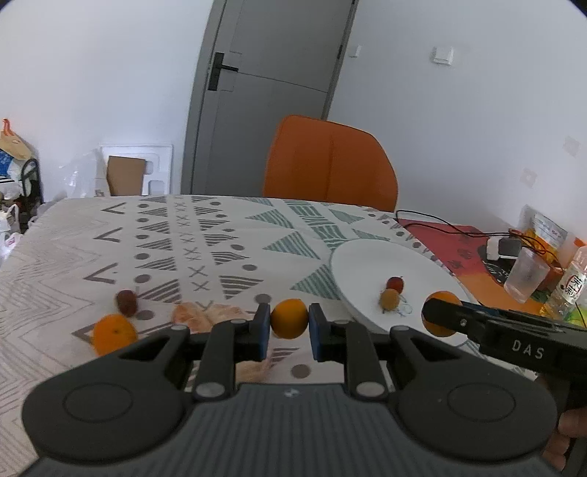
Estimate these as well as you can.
The estimated depth of the dark red fruit located at 126,302 from the camera is 21.7 centimetres.
Measured in 3D, the distance from the plate located at 367,257 to the small orange fruit located at 289,312 is 26.8 centimetres.
The difference in camera distance, the plate located at 367,257 minus the small orange fruit located at 289,312, is 24.5 centimetres.
The distance from the camera to point 67,281 is 22.5 centimetres.
In this image, the depth of the orange chair located at 330,161 is roughly 83.3 centimetres.
